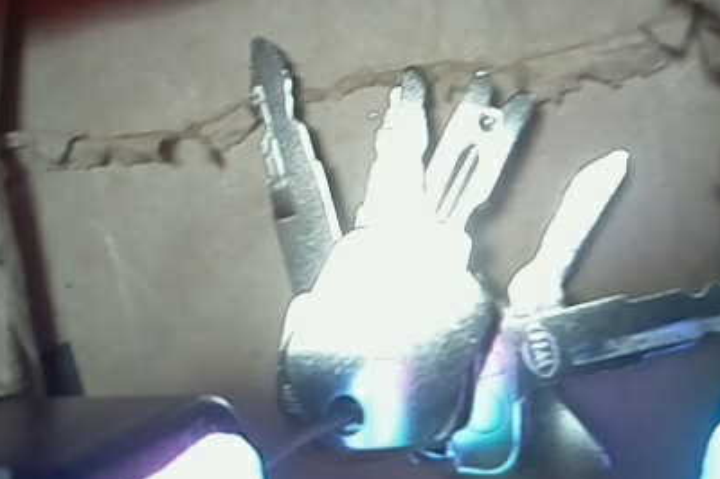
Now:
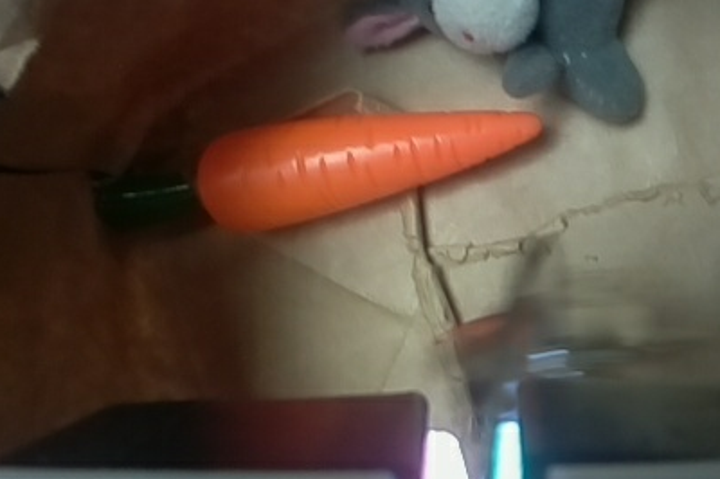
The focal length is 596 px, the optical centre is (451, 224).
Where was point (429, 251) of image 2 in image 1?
[6, 137]
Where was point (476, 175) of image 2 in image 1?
[115, 8]
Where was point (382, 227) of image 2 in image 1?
out of view
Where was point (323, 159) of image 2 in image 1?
out of view
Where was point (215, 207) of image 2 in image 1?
out of view
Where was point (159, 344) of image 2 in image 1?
out of view
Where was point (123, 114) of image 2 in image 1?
out of view
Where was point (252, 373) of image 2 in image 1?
out of view
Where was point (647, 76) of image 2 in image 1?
out of view
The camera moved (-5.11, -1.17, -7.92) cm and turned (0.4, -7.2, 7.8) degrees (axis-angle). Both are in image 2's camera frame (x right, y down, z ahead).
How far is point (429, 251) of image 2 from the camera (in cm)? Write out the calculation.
Match in image 1: (6, 137)
Lens distortion: too large to triangulate
Depth by eye ≈ 17.4 cm
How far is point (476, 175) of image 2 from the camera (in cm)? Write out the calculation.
Match in image 1: (115, 8)
Lens distortion: too large to triangulate
Depth by eye ≈ 17.3 cm
